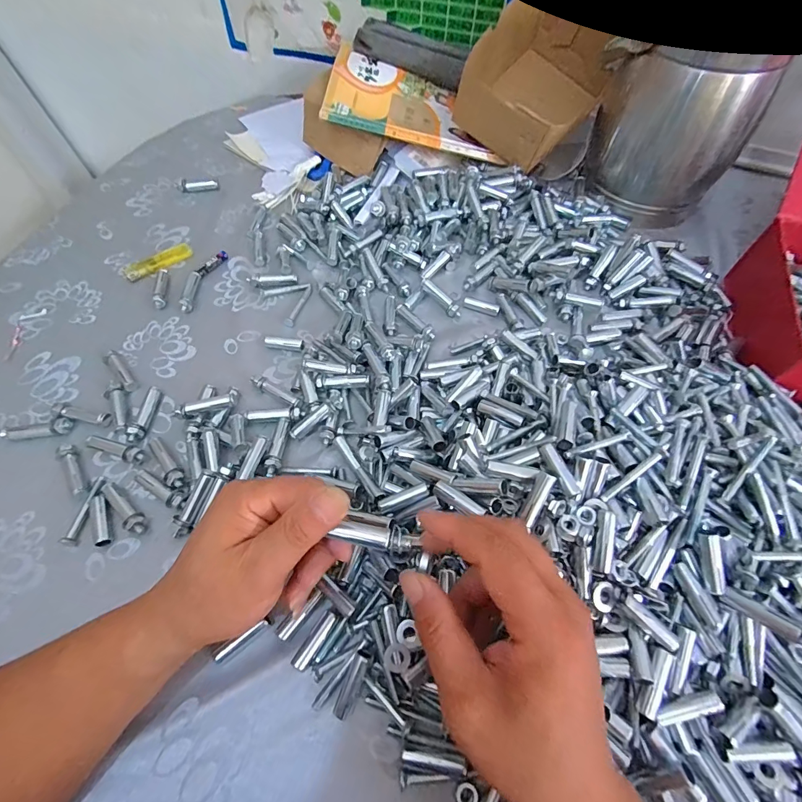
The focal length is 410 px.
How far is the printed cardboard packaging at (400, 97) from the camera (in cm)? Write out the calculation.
Opposite edges: (320, 106), (502, 161)
Physical span ~ 25.6 cm
Span in pixels = sqrt((502 - 320)**2 + (161 - 106)**2) = 190 px
Distance = focal length * physical span / span in pixels = 410 * 25.6 / 190 = 55.2 cm
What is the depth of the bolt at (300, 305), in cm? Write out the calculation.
Opposite edges: (305, 283), (293, 327)
Physical span ~ 4.9 cm
Span in pixels = sqrt((305 - 293)**2 + (327 - 283)**2) = 46 px
Distance = focal length * physical span / span in pixels = 410 * 4.9 / 46 = 43.7 cm
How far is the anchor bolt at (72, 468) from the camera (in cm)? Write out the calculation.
Opposite edges: (63, 445), (81, 495)
Physical span ~ 4.4 cm
Span in pixels = sqrt((81 - 63)**2 + (495 - 445)**2) = 53 px
Distance = focal length * physical span / span in pixels = 410 * 4.4 / 53 = 34.0 cm
